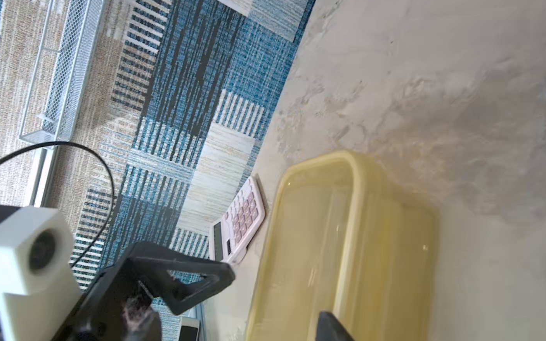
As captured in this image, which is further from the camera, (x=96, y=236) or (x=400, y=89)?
(x=96, y=236)

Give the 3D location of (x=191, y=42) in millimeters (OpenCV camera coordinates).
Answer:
(-168, -241, 518)

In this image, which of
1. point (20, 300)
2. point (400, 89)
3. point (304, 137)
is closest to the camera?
point (20, 300)

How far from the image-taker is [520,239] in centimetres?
15.5

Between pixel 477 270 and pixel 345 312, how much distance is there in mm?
80

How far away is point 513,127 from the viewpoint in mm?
173

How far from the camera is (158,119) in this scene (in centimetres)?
53.3

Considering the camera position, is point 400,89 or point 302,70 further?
point 302,70

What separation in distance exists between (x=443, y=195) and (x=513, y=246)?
4.7cm

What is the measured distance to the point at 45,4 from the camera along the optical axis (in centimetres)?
41.6

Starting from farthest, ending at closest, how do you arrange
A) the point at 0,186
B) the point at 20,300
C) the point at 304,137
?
the point at 0,186, the point at 304,137, the point at 20,300

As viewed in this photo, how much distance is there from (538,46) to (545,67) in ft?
0.048

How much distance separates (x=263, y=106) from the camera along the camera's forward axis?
23.83 inches

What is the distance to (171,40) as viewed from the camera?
0.504m

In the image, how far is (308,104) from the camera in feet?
1.347

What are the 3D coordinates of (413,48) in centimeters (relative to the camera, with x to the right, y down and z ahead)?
(12.6, -10.4, 26.0)

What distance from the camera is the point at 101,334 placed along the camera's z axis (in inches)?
6.21

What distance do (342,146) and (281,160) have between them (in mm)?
147

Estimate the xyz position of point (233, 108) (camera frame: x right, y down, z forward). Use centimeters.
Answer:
(-9.2, -12.9, 58.3)

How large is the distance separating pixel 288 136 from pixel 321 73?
3.96 inches

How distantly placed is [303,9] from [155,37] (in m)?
0.314

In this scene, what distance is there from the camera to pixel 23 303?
119 mm

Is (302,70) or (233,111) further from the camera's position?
(233,111)
